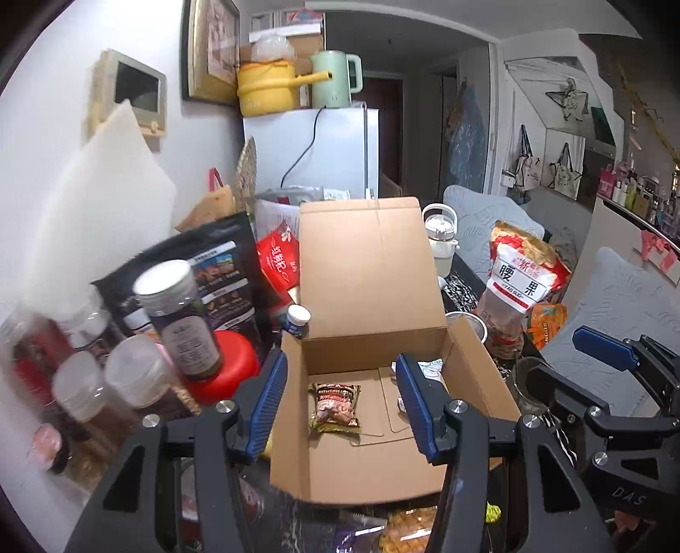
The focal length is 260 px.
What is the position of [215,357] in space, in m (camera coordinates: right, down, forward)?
(-0.128, 0.073, 0.243)

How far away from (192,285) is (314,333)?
0.215m

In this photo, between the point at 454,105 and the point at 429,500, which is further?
the point at 454,105

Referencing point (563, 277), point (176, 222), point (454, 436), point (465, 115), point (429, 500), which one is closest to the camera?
point (454, 436)

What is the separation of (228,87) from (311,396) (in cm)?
97.2

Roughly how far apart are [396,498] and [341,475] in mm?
114

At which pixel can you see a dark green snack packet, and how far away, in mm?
[335,407], 334 mm

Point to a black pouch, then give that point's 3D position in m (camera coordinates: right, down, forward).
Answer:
(221, 272), at (-0.155, -0.020, 0.321)

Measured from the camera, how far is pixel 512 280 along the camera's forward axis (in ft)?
1.253

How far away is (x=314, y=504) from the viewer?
203 millimetres

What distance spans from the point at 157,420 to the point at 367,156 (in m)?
1.034

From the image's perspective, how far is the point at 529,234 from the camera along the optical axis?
357 millimetres

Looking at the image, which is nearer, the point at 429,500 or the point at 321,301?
the point at 429,500

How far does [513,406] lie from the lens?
231mm

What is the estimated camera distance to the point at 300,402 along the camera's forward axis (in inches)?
11.93

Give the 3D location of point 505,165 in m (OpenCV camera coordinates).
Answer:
(1.275, -0.935, 1.544)

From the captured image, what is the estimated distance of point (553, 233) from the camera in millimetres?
1622

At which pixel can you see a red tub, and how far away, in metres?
(227, 368), 0.260 metres

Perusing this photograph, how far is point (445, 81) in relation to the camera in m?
2.130

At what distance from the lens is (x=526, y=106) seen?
1276 millimetres

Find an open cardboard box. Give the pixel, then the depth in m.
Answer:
[382,476], 0.281 m
